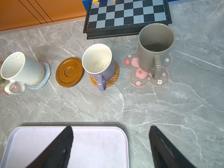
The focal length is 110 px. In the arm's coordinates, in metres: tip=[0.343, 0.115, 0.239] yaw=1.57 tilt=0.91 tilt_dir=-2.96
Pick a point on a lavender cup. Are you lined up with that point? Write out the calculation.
Lavender cup: at (98, 64)
Where the gripper would land if it went straight down: (127, 124)
Gap right in the picture ≈ -0.086 m
Gap up in the picture ≈ 0.180 m
Picture right, in the arm's axes = (cos(yaw), sin(yaw)) = (cos(1.57), sin(1.57)) = (0.001, 1.000)
Picture up, in the arm's axes = (-sin(yaw), cos(yaw)) = (-1.000, 0.001)
Move = gap right × picture right + gap up × picture up = -0.086 × (0.001, 1.000) + 0.180 × (-1.000, 0.001) = (-0.180, -0.086) m
New position = tip + move = (0.343, 0.115) + (-0.180, -0.086) = (0.163, 0.029) m
Length of the move = √((-0.180)² + (-0.086)²) = 0.199 m
Lined up (within 0.02 m)? 0.199 ≥ 0.02, so no
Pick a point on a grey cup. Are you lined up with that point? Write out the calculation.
Grey cup: at (154, 44)
Where the gripper would land if it went straight down: (127, 124)
Gap right in the picture ≈ 0.097 m
Gap up in the picture ≈ 0.201 m
Picture right, in the arm's axes = (cos(yaw), sin(yaw)) = (cos(1.57), sin(1.57)) = (0.001, 1.000)
Picture up, in the arm's axes = (-sin(yaw), cos(yaw)) = (-1.000, 0.001)
Move = gap right × picture right + gap up × picture up = 0.097 × (0.001, 1.000) + 0.201 × (-1.000, 0.001) = (-0.201, 0.097) m
New position = tip + move = (0.343, 0.115) + (-0.201, 0.097) = (0.142, 0.212) m
Length of the move = √((-0.201)² + 0.097²) = 0.223 m
Lined up (within 0.02 m)? 0.223 ≥ 0.02, so no
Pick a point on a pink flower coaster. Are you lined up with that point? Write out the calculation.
Pink flower coaster: at (136, 64)
Where the gripper would land if it went straight down: (127, 124)
Gap right in the picture ≈ 0.042 m
Gap up in the picture ≈ 0.171 m
Picture right, in the arm's axes = (cos(yaw), sin(yaw)) = (cos(1.57), sin(1.57)) = (0.001, 1.000)
Picture up, in the arm's axes = (-sin(yaw), cos(yaw)) = (-1.000, 0.001)
Move = gap right × picture right + gap up × picture up = 0.042 × (0.001, 1.000) + 0.171 × (-1.000, 0.001) = (-0.171, 0.042) m
New position = tip + move = (0.343, 0.115) + (-0.171, 0.042) = (0.172, 0.157) m
Length of the move = √((-0.171)² + 0.042²) = 0.176 m
Lined up (within 0.02 m)? 0.176 ≥ 0.02, so no
